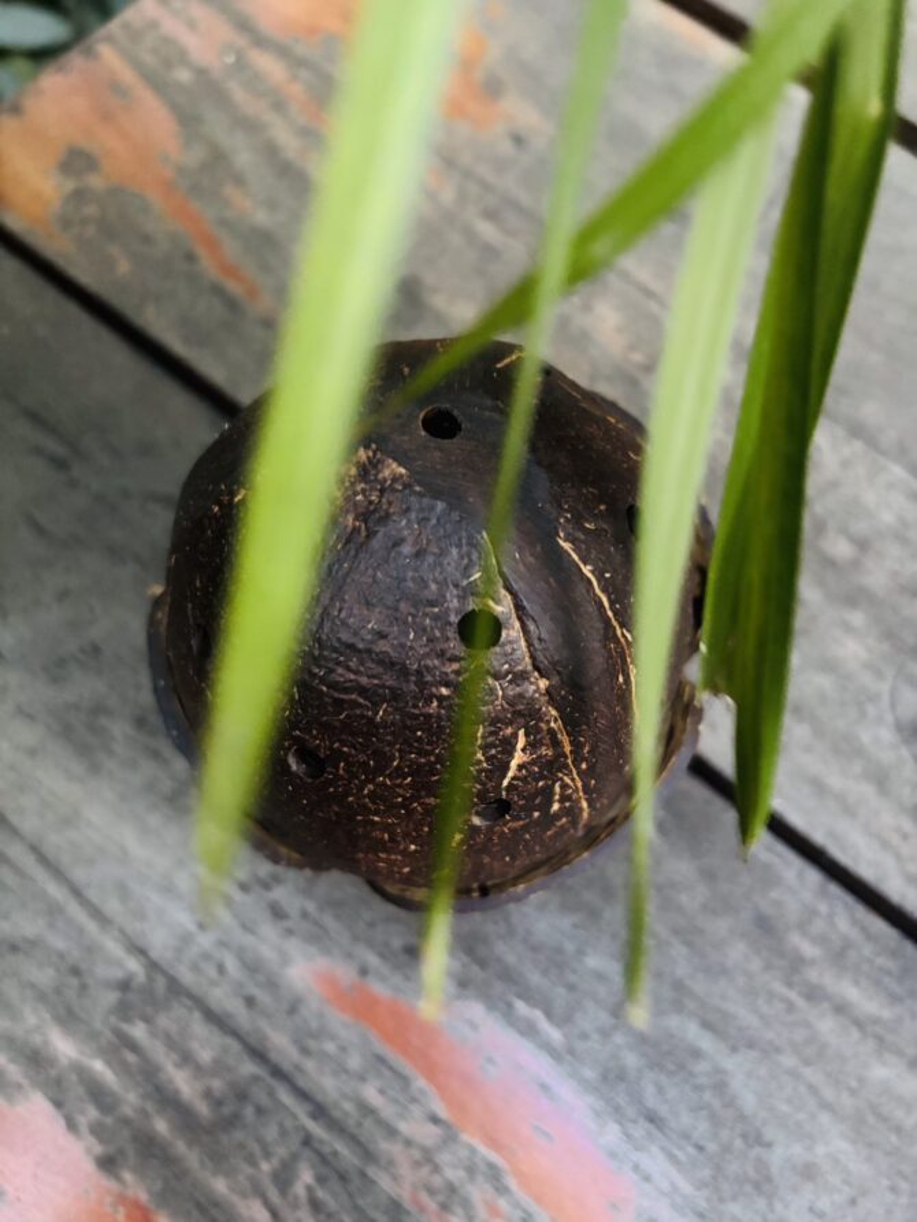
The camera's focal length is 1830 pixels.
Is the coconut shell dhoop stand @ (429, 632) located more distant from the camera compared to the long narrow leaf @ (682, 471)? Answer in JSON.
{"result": true}
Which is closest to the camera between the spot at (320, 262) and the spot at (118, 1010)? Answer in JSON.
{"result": "spot at (320, 262)"}
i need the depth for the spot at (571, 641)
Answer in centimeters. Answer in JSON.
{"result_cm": 37.4}
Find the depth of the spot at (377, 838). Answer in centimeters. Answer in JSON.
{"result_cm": 40.1}
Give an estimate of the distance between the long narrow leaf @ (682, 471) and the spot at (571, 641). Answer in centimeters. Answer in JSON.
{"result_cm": 11.6}
